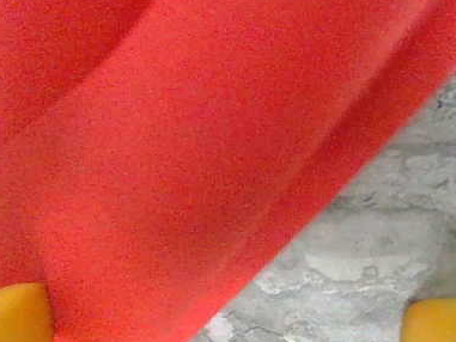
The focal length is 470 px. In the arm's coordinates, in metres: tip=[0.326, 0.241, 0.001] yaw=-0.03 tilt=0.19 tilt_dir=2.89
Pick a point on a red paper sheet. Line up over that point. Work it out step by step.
Red paper sheet: at (202, 54)
Spot straight below the gripper: (242, 302)
Offset right in the image ≈ -0.005 m
Offset up in the image ≈ 0.052 m
Image right, in the arm's axes = (cos(yaw), sin(yaw)) = (cos(-0.03), sin(-0.03)) = (1.000, -0.030)
Image up, in the arm's axes = (-sin(yaw), cos(yaw)) = (0.030, 1.000)
Move = offset right * image right + offset up * image up = -0.005 * (1.000, -0.030) + 0.052 * (0.030, 1.000) = (-0.003, 0.052) m
Target = tip + move = (0.326, 0.241) + (-0.003, 0.052) = (0.323, 0.293) m
Length of the move = sqrt((-0.003)^2 + 0.052^2) = 0.052 m
Lined up before moving (within 0.02 m)? 0.052 >= 0.02, so no
